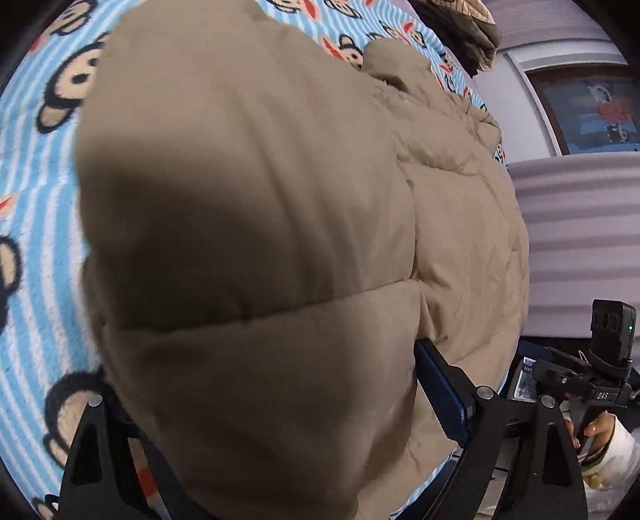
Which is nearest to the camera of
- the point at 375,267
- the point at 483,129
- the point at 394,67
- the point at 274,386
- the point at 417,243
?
the point at 274,386

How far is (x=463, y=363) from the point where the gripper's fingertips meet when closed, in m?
0.095

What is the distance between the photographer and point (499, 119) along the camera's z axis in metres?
0.910

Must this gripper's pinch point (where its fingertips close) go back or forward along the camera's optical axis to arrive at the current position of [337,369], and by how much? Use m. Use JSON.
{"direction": "back", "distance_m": 0.072}

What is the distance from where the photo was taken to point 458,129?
12.8 cm

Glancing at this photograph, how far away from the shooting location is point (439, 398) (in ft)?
0.253

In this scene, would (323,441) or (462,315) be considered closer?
(323,441)

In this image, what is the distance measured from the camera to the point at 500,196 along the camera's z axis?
0.475 ft

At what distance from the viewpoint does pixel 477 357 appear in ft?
0.470

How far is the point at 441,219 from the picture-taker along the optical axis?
104mm

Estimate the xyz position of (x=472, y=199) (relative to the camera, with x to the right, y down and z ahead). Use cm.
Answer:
(8.8, -4.4, 12.2)

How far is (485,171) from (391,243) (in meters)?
0.134

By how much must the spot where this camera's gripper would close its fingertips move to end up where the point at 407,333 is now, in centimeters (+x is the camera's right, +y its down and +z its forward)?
(3.1, -1.3, -4.7)

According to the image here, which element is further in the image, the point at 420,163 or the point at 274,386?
the point at 420,163

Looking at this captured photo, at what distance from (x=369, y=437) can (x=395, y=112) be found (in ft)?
0.463

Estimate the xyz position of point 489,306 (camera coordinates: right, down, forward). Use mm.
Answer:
(111, 22, 137)

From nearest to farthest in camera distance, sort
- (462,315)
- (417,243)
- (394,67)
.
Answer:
(417,243) < (462,315) < (394,67)

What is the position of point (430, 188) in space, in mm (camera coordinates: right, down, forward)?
(51, -40, 104)

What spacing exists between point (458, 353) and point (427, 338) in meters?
0.044

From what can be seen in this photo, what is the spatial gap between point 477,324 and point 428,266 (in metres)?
0.071

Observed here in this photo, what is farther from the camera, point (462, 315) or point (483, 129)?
point (483, 129)

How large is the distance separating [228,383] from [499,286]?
177 millimetres

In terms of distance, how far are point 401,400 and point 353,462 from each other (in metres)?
0.036

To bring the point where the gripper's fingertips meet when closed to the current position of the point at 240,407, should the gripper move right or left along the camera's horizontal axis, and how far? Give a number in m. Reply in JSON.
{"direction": "left", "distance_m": 0.018}

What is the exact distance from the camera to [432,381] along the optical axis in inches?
3.34

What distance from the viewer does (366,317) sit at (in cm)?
6.4

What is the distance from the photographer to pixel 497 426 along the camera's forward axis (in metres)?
0.050
